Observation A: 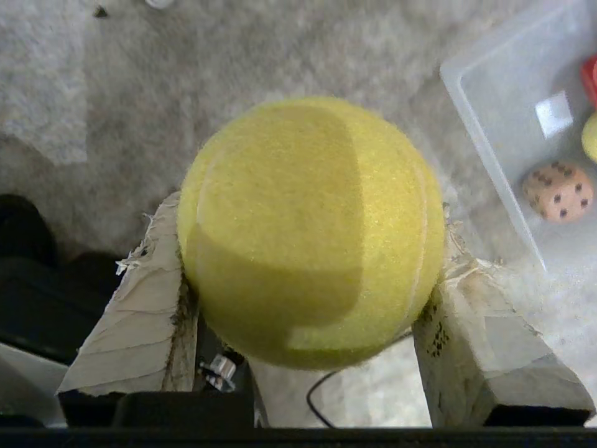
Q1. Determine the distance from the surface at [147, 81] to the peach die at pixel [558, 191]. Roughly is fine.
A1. approx. 45 cm

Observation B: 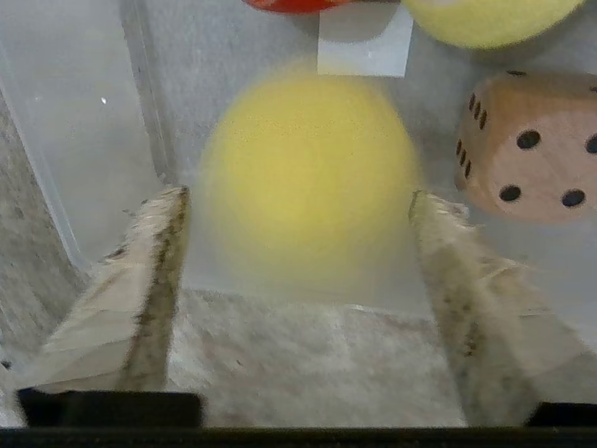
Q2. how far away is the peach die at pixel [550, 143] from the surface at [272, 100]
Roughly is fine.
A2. approx. 12 cm

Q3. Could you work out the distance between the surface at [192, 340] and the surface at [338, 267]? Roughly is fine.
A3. approx. 15 cm

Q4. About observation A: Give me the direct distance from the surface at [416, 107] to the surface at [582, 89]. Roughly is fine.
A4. approx. 17 cm

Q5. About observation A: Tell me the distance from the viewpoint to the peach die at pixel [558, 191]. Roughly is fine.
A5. approx. 44 cm

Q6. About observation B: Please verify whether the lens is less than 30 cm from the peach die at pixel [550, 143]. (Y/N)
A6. Y

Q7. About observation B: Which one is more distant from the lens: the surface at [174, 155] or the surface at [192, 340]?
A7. the surface at [192, 340]

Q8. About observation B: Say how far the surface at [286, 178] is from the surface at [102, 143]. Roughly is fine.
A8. approx. 13 cm

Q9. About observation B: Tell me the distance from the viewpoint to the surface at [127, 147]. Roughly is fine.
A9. approx. 24 cm

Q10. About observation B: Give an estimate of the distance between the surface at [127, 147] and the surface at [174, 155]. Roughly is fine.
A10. approx. 3 cm

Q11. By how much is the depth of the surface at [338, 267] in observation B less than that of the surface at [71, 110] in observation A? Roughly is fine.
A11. 16 cm

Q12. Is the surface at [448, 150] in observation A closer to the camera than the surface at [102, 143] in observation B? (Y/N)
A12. N

